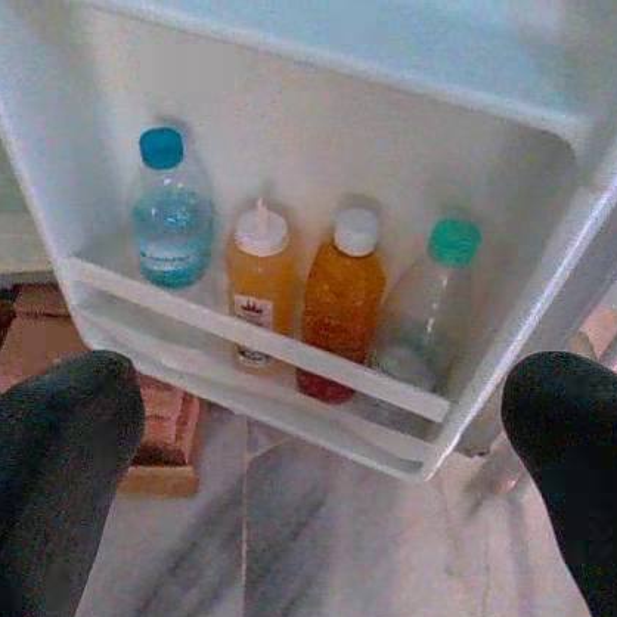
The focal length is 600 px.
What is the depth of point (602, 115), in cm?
21.2
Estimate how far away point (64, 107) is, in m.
0.379
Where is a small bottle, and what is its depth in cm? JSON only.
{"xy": [260, 256], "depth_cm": 40.4}
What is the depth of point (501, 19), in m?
0.238
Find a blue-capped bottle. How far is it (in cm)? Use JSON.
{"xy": [171, 214], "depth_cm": 41.9}
